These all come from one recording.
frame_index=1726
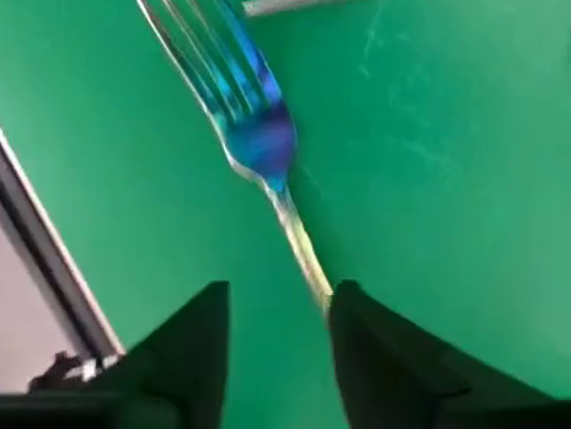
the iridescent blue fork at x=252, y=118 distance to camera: 15.7 cm.
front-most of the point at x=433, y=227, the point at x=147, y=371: The point at x=147, y=371.
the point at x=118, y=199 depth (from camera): 17.7 cm.
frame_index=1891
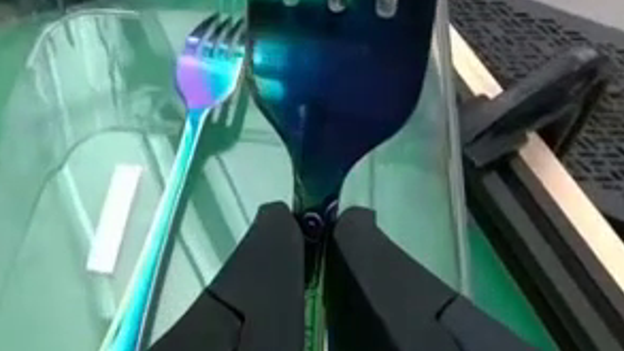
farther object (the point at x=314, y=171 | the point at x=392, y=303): The point at x=314, y=171.
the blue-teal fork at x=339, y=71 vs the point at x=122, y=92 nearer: The blue-teal fork at x=339, y=71.
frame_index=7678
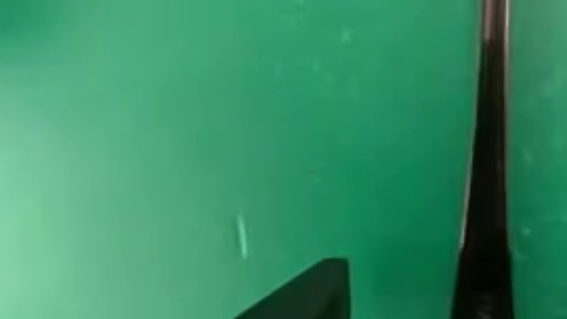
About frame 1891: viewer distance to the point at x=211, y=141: 27.0 cm.
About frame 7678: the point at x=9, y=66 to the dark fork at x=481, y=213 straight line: 8.6 cm.
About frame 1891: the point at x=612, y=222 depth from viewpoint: 59.6 cm.
